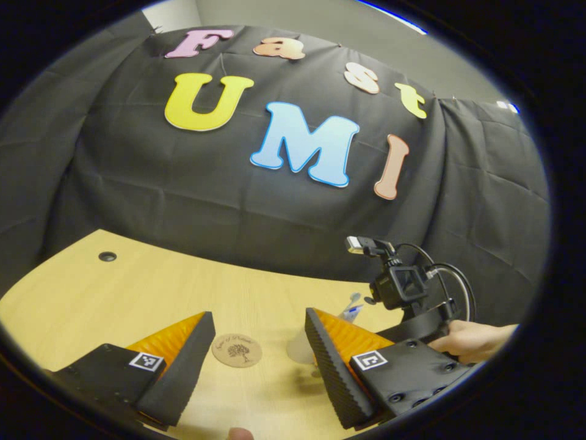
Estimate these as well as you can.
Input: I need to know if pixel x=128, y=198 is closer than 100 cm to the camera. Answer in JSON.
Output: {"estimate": true}
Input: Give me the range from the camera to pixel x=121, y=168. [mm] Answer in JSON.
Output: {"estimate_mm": 574}
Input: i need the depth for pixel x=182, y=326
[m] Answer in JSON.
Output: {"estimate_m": 0.095}
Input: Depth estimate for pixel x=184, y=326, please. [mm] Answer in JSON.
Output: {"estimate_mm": 95}
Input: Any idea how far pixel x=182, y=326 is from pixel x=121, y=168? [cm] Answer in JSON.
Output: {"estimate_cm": 88.4}
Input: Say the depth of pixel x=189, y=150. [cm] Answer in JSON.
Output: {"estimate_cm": 66.3}
